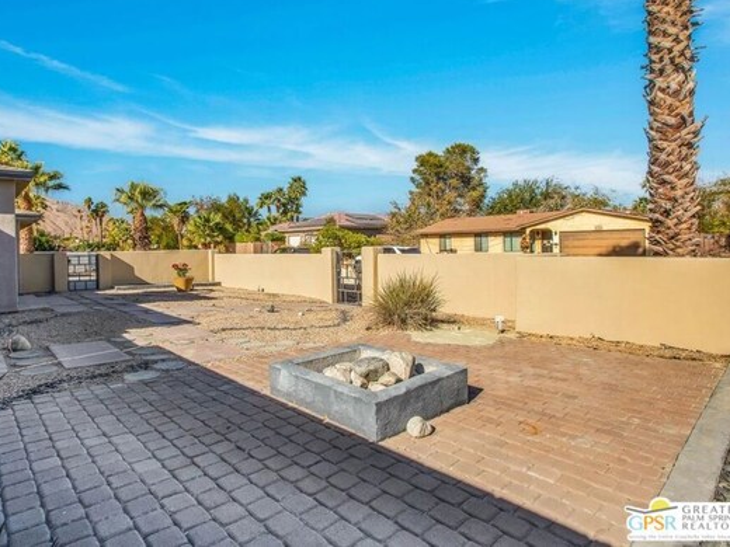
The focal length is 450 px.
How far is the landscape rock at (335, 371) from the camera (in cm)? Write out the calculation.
Endpoints: (322, 372), (350, 372)
True span ≈ 31.4 cm
Apparent span = 350 − 322 = 28 px
Depth = focal length × true span / apparent span = 450 × 31.4 / 28 = 504.6 cm
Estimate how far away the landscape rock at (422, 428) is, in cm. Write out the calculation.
Endpoints: (405, 428), (434, 428)
True span ≈ 26.7 cm
Apparent span = 434 − 405 = 29 px
Depth = focal length × true span / apparent span = 450 × 26.7 / 29 = 414.3 cm
